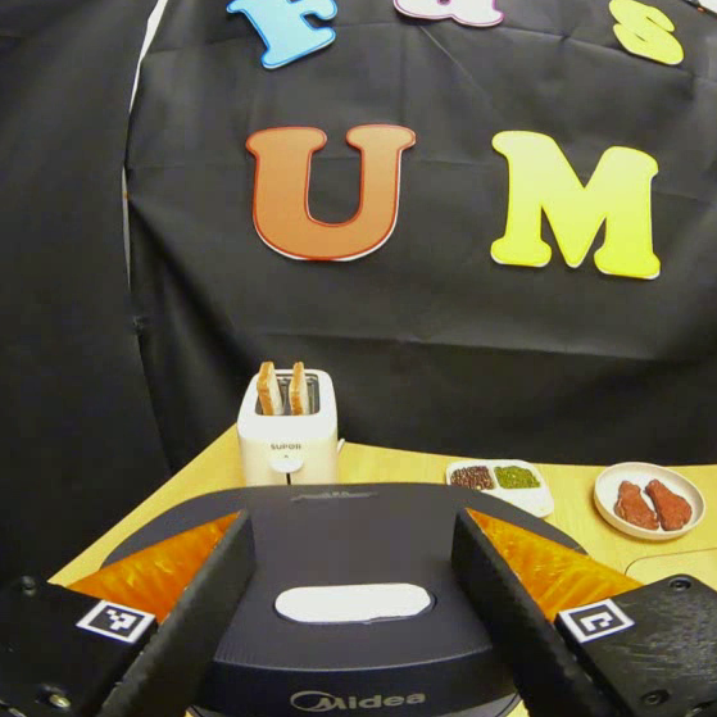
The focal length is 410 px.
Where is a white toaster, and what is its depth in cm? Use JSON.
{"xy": [289, 435], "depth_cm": 45.0}
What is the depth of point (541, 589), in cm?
8.6
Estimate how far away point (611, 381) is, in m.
0.662
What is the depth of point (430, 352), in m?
0.702
